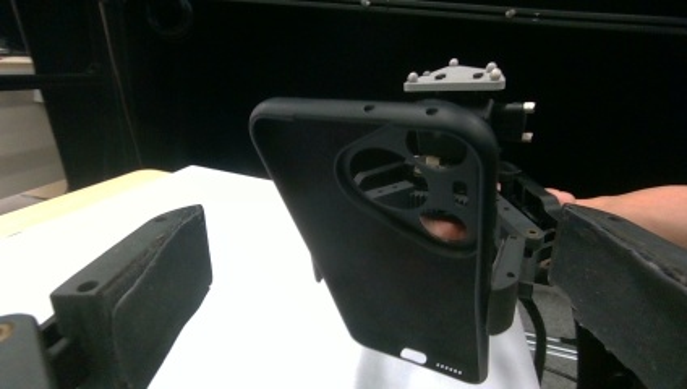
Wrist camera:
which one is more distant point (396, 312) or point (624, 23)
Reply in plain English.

The farther one is point (624, 23).

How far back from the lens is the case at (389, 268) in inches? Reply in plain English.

I'd estimate 6 inches.

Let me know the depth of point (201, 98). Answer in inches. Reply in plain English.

It's about 56 inches away.

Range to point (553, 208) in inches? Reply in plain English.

8 inches.

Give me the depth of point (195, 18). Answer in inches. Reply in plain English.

Its depth is about 52 inches.

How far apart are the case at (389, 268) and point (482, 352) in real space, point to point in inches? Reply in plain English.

About 2 inches, straight-line.

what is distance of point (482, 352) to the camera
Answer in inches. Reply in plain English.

I'd estimate 6 inches.

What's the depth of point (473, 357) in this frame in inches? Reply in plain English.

6 inches from the camera.

